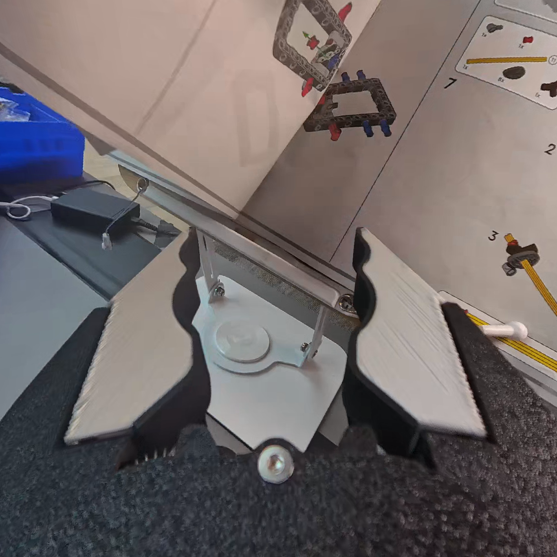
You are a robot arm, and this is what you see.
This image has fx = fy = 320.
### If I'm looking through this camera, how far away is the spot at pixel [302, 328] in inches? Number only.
15.9

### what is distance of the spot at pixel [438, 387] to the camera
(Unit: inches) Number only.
2.7

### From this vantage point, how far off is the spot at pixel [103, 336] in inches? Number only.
3.2

